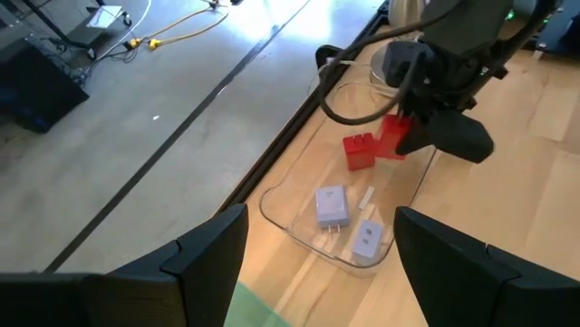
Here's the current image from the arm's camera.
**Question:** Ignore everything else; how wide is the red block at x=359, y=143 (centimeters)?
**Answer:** My estimate is 4.2 centimeters.

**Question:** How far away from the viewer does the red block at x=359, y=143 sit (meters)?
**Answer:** Roughly 0.446 meters.

